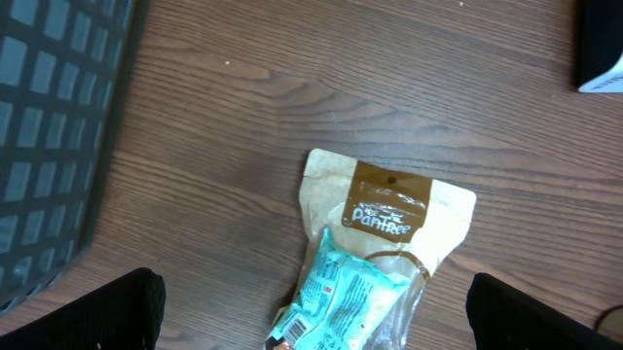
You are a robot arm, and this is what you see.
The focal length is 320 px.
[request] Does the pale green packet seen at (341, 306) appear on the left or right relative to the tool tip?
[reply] right
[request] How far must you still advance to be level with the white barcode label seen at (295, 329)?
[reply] 123 mm
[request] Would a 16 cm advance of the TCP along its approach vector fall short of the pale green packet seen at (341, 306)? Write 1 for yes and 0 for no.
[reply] 0
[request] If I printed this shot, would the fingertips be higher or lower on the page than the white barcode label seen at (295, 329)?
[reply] higher
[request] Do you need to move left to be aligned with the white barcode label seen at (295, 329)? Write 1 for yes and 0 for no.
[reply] 1
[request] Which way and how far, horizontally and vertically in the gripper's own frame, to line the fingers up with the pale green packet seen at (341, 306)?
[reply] right by 25 mm; down by 146 mm
